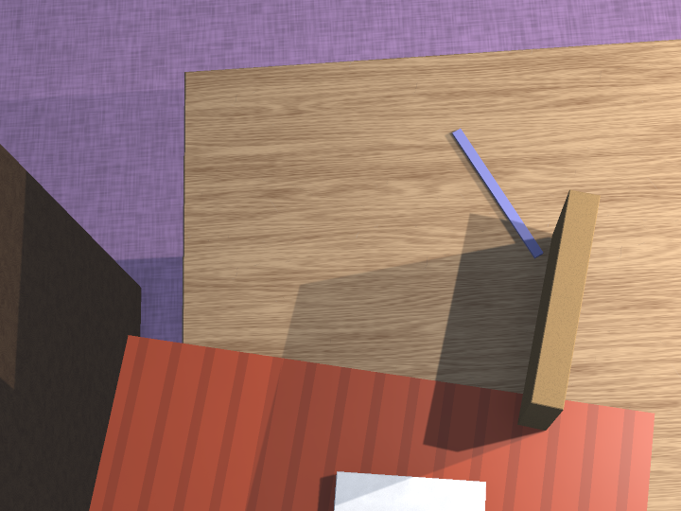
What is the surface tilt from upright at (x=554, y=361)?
90 deg
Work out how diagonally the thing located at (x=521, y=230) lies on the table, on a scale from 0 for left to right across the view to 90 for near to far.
60 deg
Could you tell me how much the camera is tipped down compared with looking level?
73 deg
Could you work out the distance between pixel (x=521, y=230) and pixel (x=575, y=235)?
15 centimeters
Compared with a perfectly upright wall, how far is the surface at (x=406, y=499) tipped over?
90 deg
